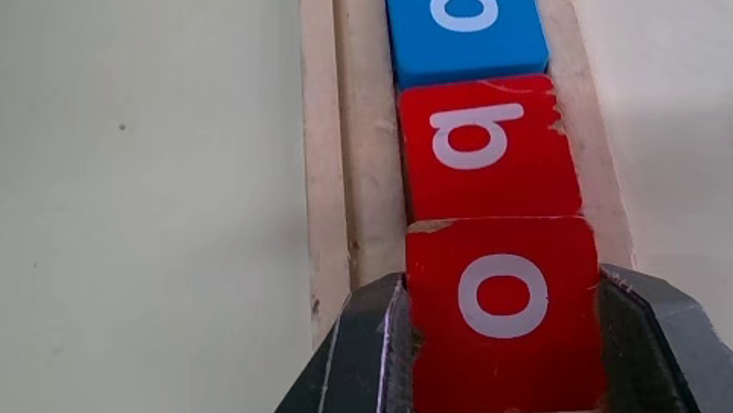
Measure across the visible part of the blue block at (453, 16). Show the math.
Actual size ≈ 3.1 cm
Edge pixels: (390, 23), (536, 7)
Apparent size = √((536 - 390)² + (23 - 7)²) = 147 px
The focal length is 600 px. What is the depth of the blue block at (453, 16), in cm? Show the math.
Depth = focal length · actual size / apparent size = 600 · 3.1 / 147 = 12.7 cm
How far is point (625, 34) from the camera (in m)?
0.137
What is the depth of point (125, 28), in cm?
13.3
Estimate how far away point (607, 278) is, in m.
0.095
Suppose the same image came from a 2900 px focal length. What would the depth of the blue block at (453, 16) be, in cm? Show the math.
Depth = focal length · actual size / apparent size = 2900 · 3.1 / 147 = 61.2 cm
